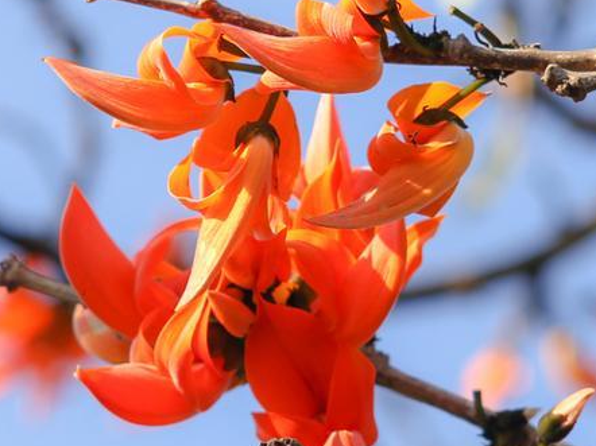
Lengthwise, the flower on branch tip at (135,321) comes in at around 6.2 centimetres.
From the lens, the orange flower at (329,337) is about 69.9 centimetres away.
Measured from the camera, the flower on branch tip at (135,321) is 71.2 centimetres away.
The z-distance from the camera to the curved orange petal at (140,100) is 67.2 centimetres.
